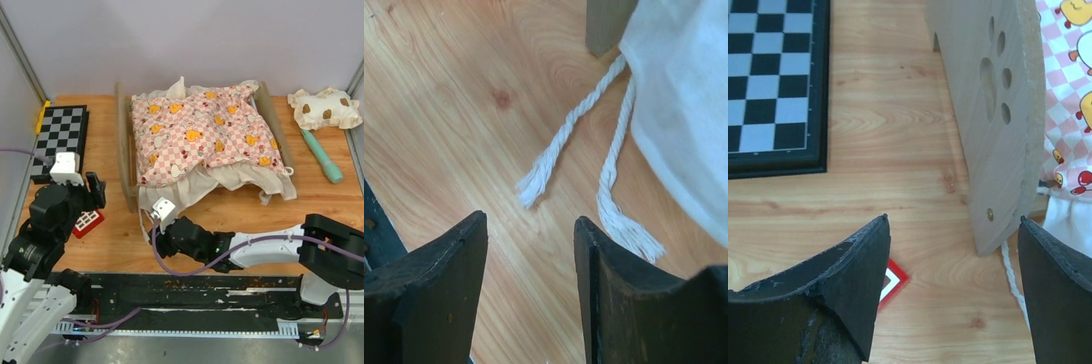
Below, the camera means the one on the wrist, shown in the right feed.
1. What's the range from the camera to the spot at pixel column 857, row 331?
10.1 cm
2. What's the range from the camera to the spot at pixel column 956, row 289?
36.4 cm
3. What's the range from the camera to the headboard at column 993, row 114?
25.0 cm
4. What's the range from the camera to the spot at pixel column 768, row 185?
42.0 cm
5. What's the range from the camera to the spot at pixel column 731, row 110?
41.7 cm
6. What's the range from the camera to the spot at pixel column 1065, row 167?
25.0 cm
